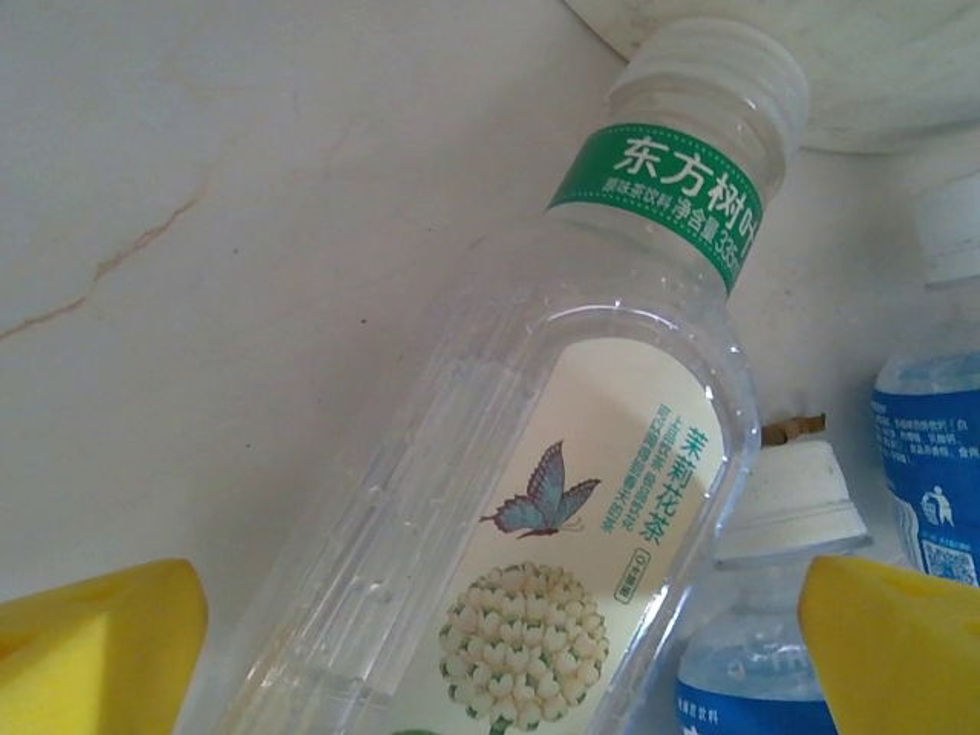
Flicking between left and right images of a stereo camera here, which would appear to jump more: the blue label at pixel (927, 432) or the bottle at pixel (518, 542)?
the bottle
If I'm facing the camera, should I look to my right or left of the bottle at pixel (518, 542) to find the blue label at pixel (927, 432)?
left
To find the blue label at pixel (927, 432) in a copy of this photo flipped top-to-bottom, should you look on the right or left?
right
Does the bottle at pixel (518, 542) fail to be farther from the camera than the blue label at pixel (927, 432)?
yes
